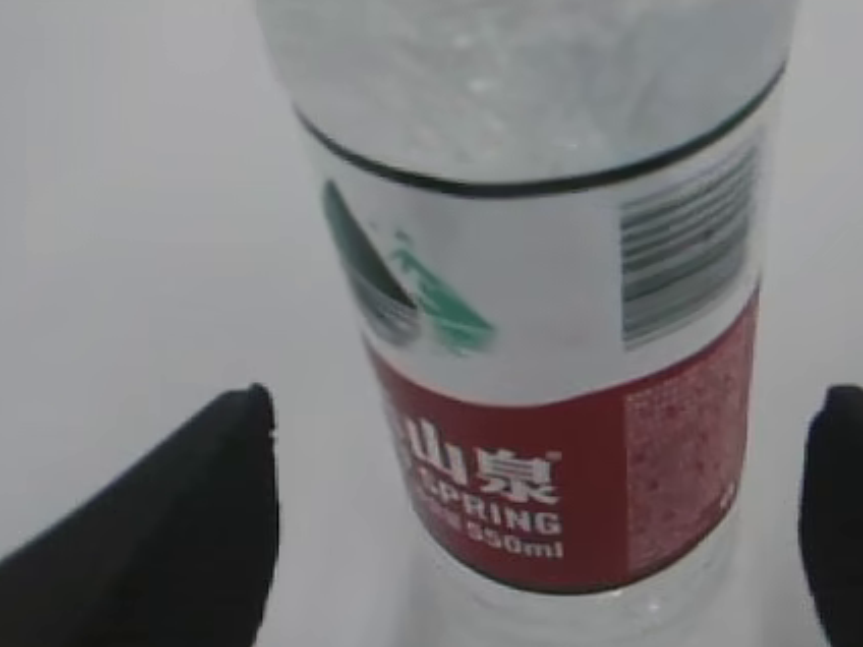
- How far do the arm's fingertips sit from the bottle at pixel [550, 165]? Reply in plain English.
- The separation between the fingertips and the bottle at pixel [550, 165] measures 3.5 cm.
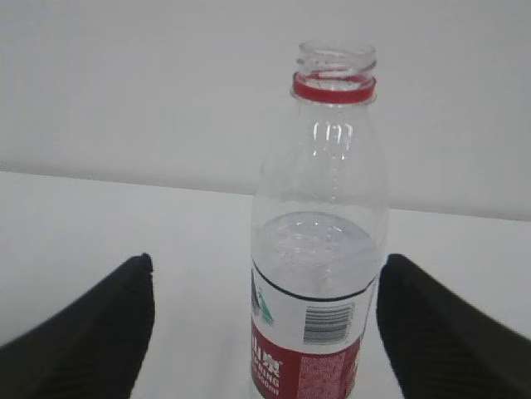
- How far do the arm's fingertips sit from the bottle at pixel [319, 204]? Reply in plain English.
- The separation between the fingertips and the bottle at pixel [319, 204] measures 5.2 cm.
